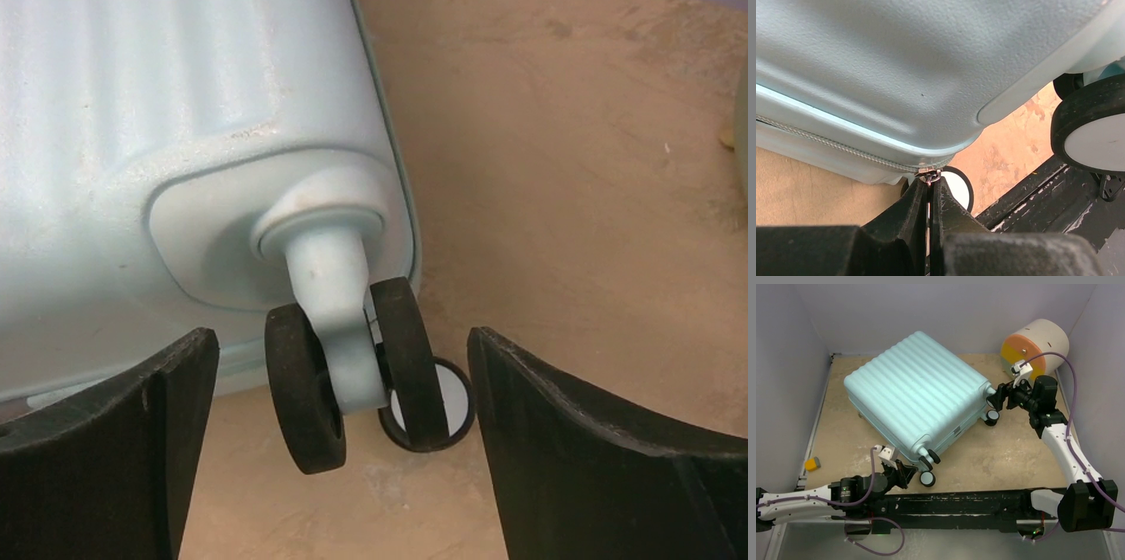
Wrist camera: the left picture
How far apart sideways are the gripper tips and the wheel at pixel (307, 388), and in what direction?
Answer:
left: 10mm
